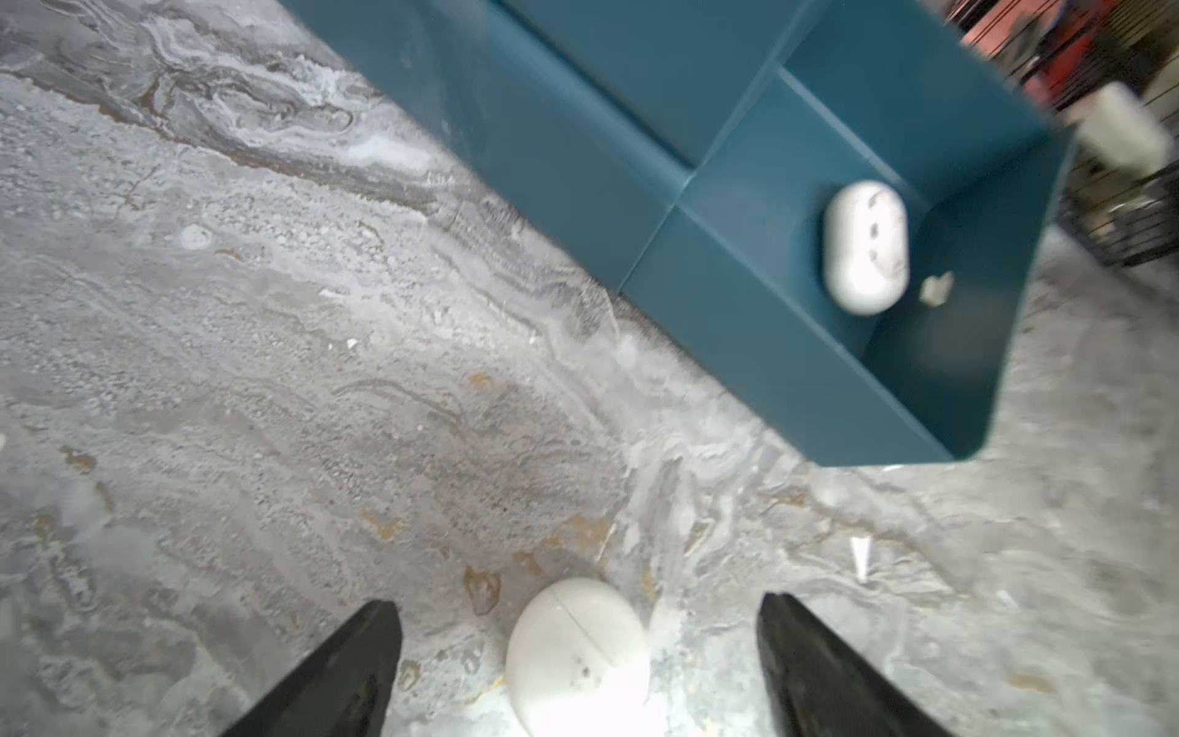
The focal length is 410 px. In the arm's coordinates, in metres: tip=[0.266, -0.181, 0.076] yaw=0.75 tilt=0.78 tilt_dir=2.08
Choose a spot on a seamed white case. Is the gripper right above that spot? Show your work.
Seamed white case: pixel (578, 651)
Going straight down, the gripper lands at: (540, 569)
Gap right in the image ≈ 0.009 m
Gap up in the image ≈ -0.021 m
Image right, in the arm's axes = (cos(yaw), sin(yaw)) = (cos(0.75), sin(0.75)) = (0.732, 0.682)
Image up, in the arm's axes = (-sin(yaw), cos(yaw)) = (-0.682, 0.732)
Move = gap right × image right + gap up × image up = 0.009 × (0.732, 0.682) + (-0.021) × (-0.682, 0.732) = (0.021, -0.009) m
Goal = tip + move = (0.266, -0.181) + (0.021, -0.009) = (0.287, -0.190) m
Length of the move = √(0.021² + (-0.009)²) = 0.023 m
Lined up (within 0.02 m)? 0.023 ≥ 0.02, so no
